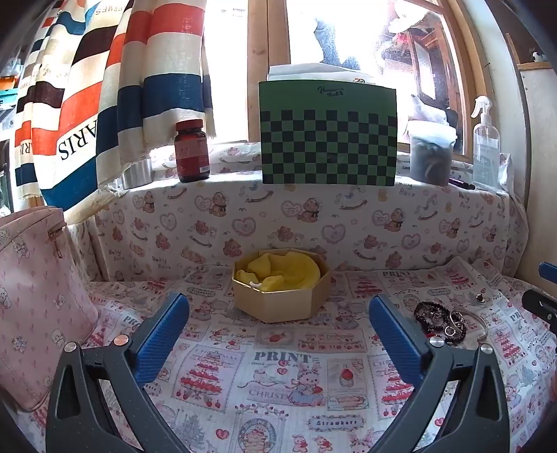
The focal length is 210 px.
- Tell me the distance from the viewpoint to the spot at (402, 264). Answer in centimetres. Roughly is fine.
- 32 centimetres
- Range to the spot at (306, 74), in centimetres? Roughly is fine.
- 23 centimetres
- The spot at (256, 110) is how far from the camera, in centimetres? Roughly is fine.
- 39 centimetres
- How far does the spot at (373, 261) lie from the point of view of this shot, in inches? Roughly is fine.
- 13 inches
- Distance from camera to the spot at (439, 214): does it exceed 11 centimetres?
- yes
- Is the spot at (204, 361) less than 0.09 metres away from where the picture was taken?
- no
